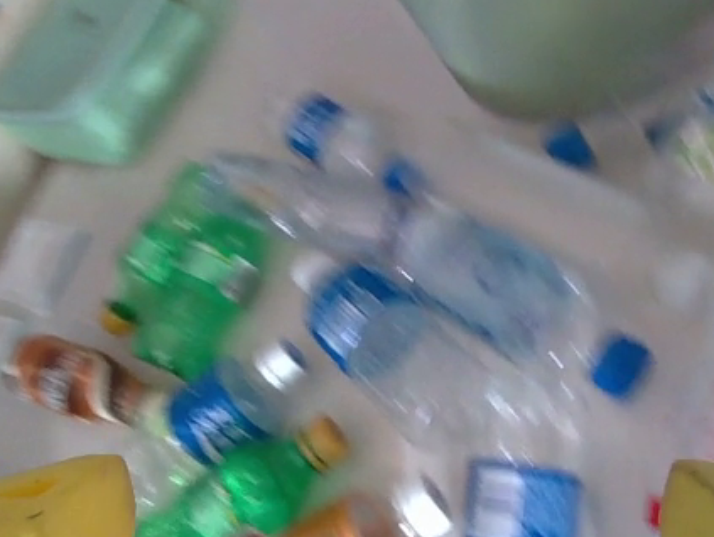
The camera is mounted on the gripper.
Depth check: is pixel (292, 21) in front of pixel (448, 292) from the camera's point of view?
a. Yes
b. No
b
Pixel (667, 456) is how far from the camera?
a. 33.6cm
b. 51.6cm
a
In this picture, how far from the camera is pixel (571, 210)?
a. 37.3cm
b. 19.4cm
a
In this picture, how far from the camera is pixel (259, 419)?
a. 71.7cm
b. 43.8cm
c. 117.5cm
b
